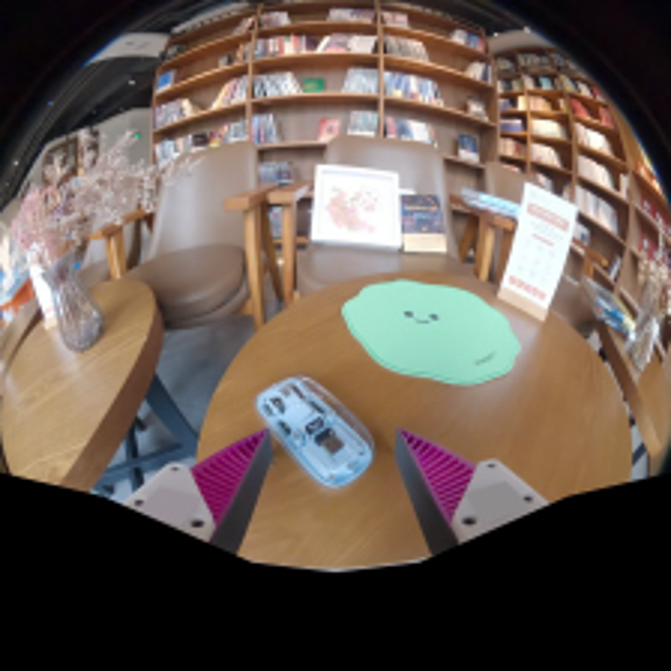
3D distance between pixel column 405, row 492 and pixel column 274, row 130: 196 centimeters.
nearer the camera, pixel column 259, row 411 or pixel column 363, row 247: Pixel column 259, row 411.
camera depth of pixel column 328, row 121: 143 centimeters.
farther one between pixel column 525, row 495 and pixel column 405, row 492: Pixel column 405, row 492.
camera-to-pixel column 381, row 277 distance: 43 centimeters.
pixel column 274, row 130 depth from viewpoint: 133 centimeters.
